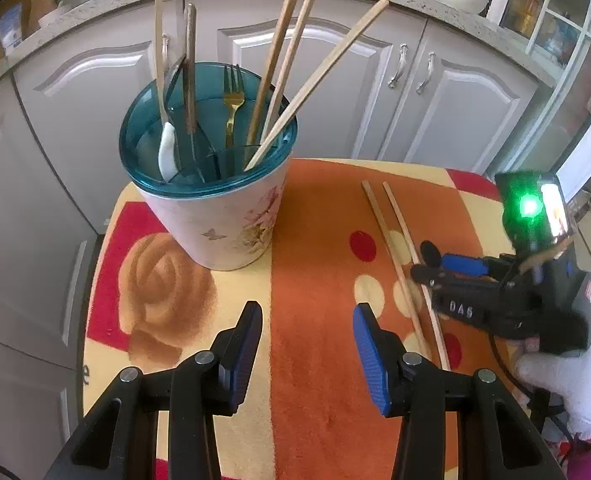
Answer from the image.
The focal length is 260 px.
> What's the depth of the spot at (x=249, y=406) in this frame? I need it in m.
0.166 metres.
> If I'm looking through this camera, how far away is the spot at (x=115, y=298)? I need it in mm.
201 millimetres.
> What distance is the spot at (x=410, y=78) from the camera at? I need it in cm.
44.2 centimetres.
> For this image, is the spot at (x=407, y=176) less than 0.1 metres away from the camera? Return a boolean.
False
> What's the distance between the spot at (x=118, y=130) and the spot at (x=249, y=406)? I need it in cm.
58.9 centimetres.
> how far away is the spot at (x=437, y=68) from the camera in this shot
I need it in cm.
41.3 centimetres.
